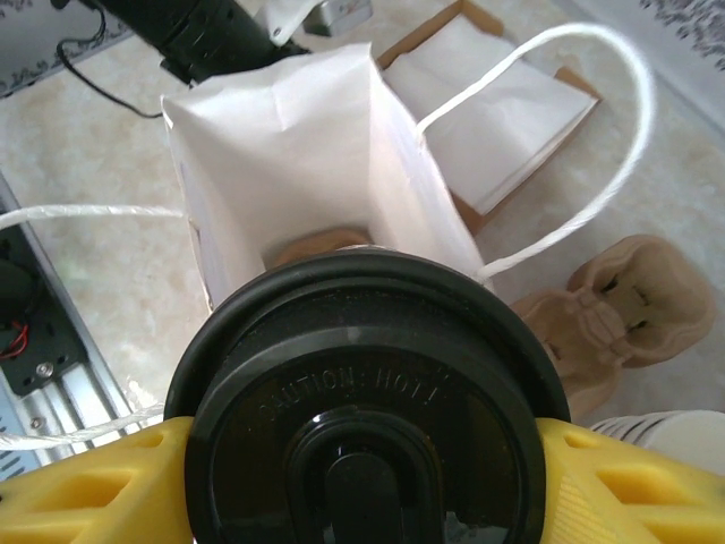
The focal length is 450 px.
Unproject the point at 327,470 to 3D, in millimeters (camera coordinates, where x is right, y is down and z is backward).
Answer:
(-6, 34, -79)

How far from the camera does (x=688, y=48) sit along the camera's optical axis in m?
0.535

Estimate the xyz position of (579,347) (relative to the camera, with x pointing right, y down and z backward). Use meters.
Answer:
(0.190, 0.062, -0.388)

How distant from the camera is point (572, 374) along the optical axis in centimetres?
39.3

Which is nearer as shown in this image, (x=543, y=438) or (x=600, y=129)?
(x=543, y=438)

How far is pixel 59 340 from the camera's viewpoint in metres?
0.436

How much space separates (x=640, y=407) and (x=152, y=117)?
62.3 centimetres

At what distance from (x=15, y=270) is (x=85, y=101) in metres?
0.237

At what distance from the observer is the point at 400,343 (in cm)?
7.4

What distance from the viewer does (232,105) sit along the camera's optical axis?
23.7 cm

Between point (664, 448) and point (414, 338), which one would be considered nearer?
point (414, 338)

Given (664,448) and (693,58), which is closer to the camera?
(664,448)

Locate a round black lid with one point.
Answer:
(369, 384)

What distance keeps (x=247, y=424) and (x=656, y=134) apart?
2.050 feet

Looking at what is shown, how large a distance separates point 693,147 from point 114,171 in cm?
68.4

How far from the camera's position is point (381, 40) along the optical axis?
0.575 metres

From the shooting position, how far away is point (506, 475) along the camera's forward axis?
8.0 centimetres

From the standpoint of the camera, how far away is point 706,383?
0.440 metres
